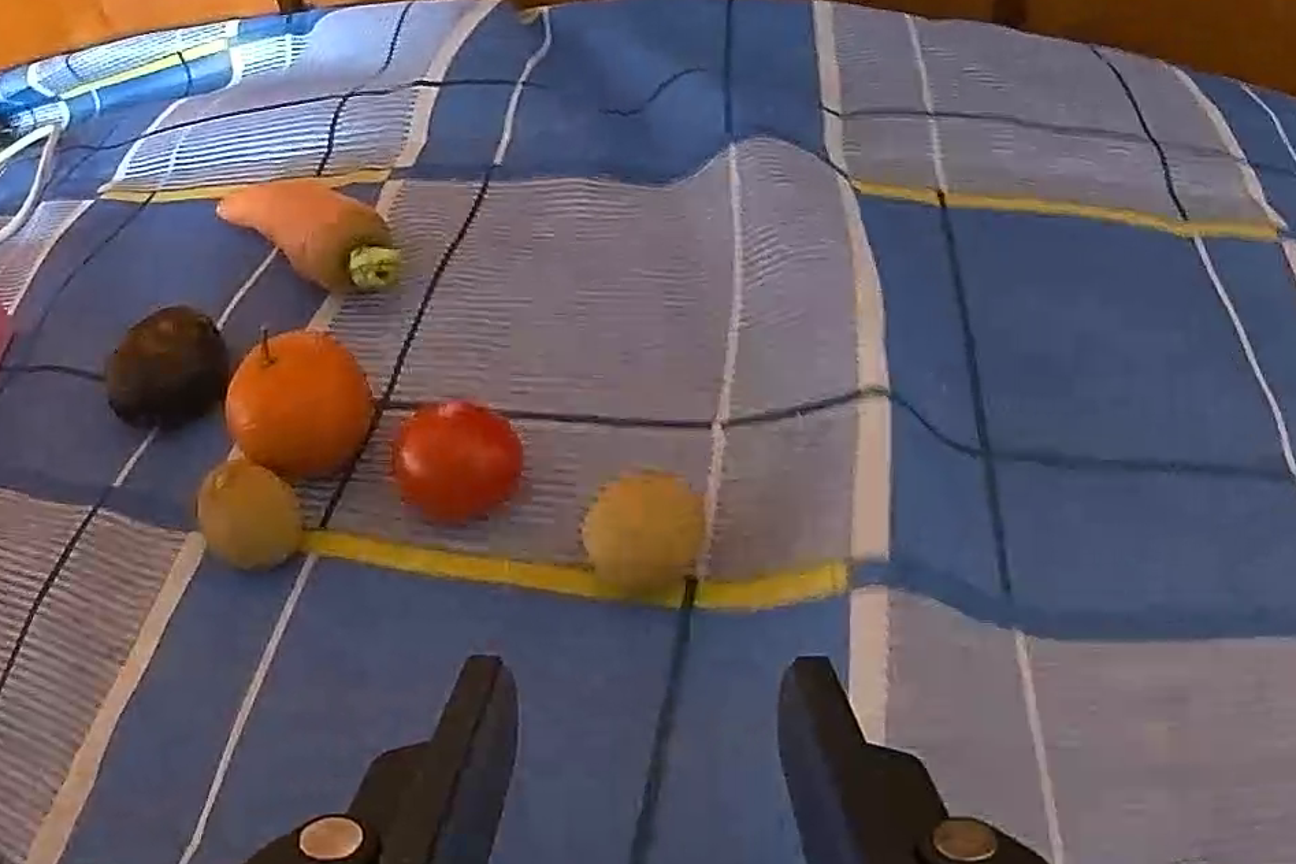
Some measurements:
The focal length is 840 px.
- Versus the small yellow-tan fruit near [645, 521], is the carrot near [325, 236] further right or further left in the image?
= left
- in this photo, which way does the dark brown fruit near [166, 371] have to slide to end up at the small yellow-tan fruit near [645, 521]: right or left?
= right
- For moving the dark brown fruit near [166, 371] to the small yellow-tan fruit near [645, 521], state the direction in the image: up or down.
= down
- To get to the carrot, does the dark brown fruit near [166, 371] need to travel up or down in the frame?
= up
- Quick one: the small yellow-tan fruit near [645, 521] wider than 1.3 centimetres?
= Yes
